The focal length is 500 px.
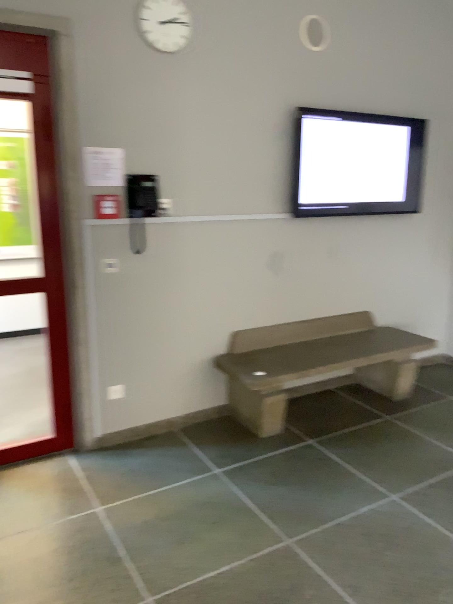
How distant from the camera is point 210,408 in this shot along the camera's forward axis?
11.7 feet

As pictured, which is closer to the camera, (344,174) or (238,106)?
(238,106)

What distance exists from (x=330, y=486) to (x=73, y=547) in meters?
1.35

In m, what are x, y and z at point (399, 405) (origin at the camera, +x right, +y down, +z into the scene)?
(1.28, 0.82, 3.74)

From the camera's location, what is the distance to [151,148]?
10.00ft

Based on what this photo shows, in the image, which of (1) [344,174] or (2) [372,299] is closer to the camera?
(1) [344,174]

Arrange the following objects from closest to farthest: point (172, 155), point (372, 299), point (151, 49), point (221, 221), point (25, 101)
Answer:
point (25, 101)
point (151, 49)
point (172, 155)
point (221, 221)
point (372, 299)

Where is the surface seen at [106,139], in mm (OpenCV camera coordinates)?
(-683, -894, 2889)

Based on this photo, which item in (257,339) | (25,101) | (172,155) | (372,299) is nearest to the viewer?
(25,101)

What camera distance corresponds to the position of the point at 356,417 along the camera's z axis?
3543mm

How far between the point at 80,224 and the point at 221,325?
121 cm

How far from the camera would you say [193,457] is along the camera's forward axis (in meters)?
3.04

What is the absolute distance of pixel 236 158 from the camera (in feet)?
11.0

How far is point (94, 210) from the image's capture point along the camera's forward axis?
9.65ft

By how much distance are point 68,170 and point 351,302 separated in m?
2.44

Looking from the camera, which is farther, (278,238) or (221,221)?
(278,238)

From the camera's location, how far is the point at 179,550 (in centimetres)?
227

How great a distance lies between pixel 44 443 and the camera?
3111mm

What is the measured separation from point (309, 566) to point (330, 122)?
279 cm

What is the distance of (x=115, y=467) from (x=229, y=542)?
0.91 m

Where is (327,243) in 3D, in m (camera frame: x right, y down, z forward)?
(0.79, -0.40, 3.89)

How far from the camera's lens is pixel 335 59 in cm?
358

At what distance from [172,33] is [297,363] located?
2.18m
